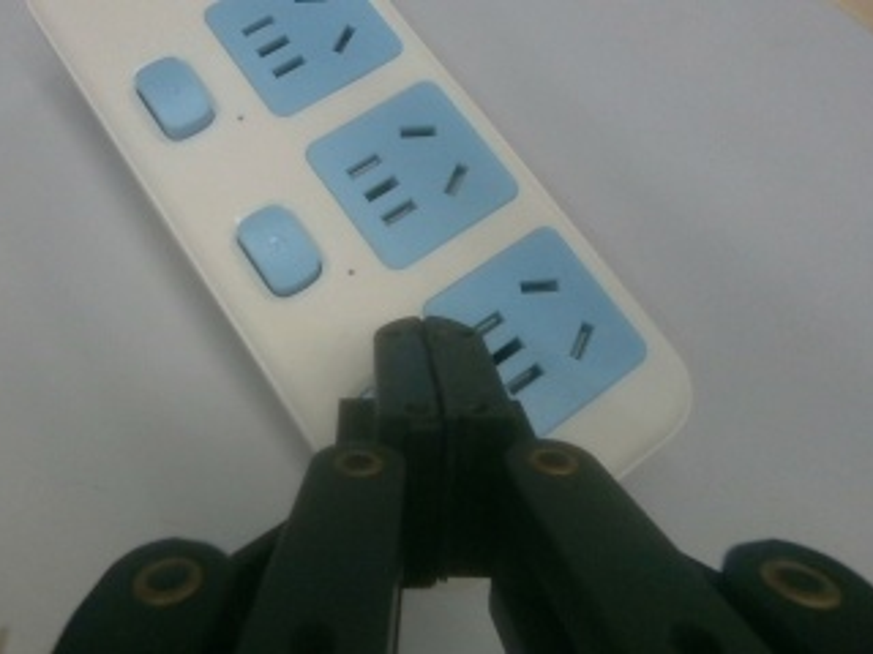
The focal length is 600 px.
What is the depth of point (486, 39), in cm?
17.0
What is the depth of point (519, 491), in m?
0.067
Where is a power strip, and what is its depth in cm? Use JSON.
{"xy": [356, 211], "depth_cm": 12.2}
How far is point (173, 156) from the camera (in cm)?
12.4
